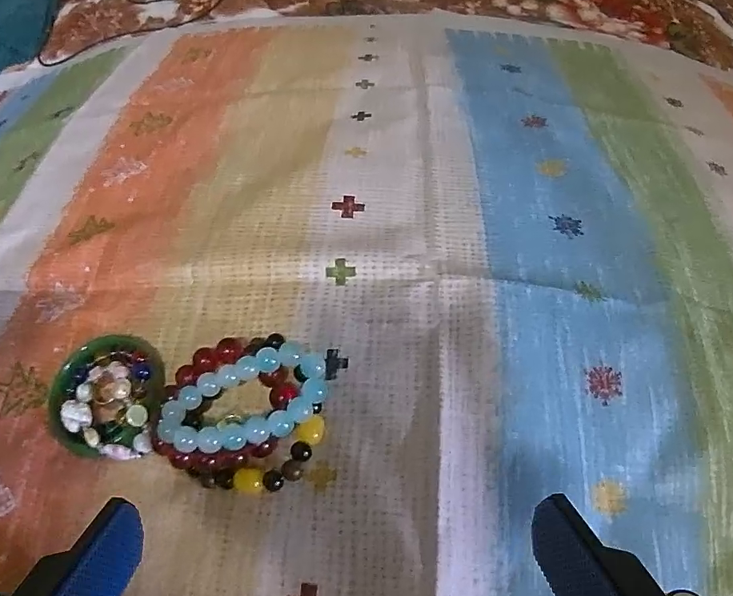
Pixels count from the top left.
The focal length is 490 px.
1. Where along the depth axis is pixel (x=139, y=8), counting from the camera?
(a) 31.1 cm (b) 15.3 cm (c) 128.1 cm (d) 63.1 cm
d
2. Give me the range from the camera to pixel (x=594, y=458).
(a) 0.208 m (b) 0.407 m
a
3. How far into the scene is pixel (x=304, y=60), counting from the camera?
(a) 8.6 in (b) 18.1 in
b
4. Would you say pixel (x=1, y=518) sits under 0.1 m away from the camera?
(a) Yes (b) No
b
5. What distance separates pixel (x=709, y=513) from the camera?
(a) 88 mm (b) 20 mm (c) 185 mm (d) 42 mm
c
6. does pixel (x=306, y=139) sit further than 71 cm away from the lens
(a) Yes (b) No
b
